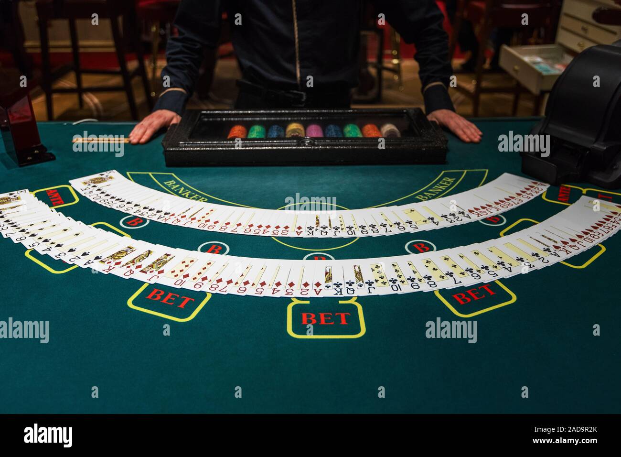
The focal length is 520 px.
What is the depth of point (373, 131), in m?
1.824
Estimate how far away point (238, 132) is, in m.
1.848
